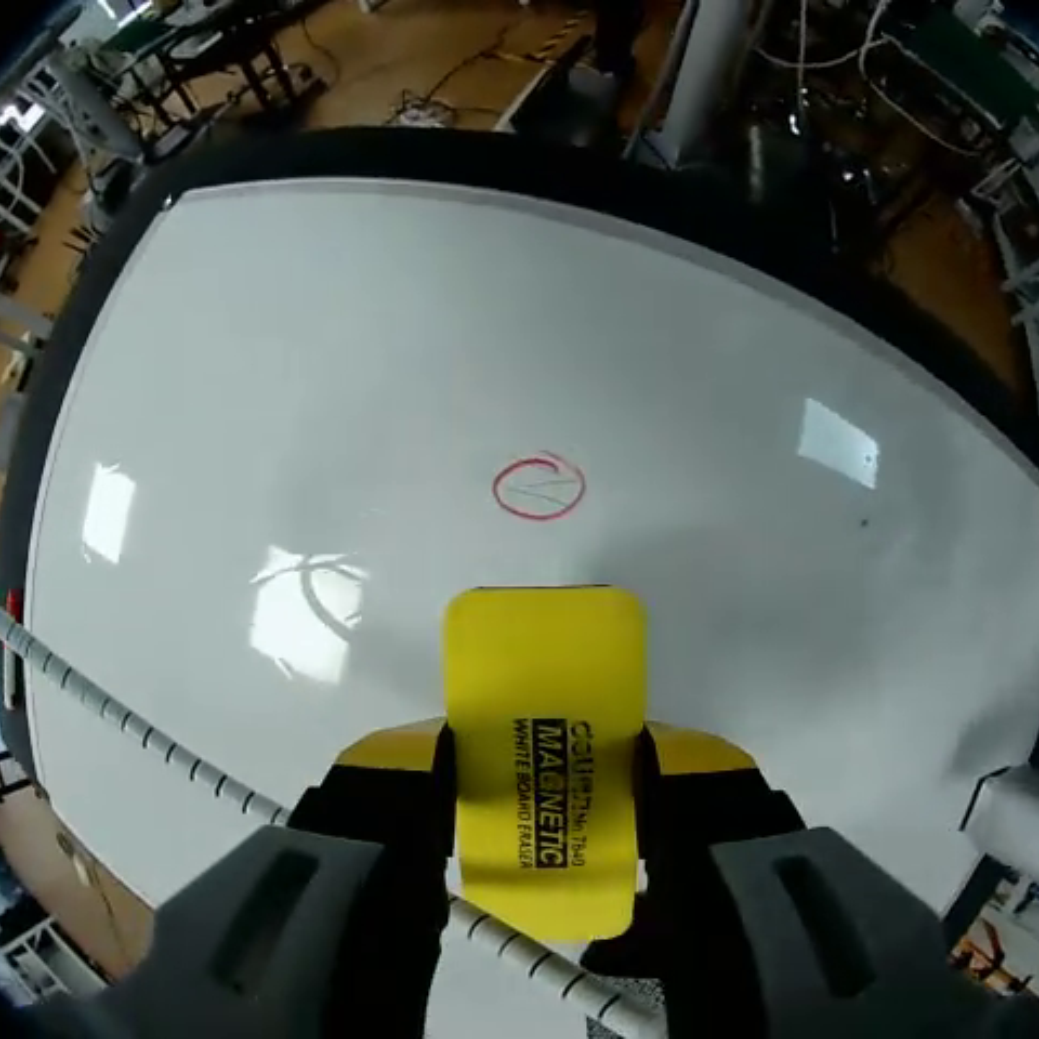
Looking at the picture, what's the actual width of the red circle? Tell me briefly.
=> Roughly 40 millimetres.
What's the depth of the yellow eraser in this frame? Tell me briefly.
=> I'd say 95 millimetres.
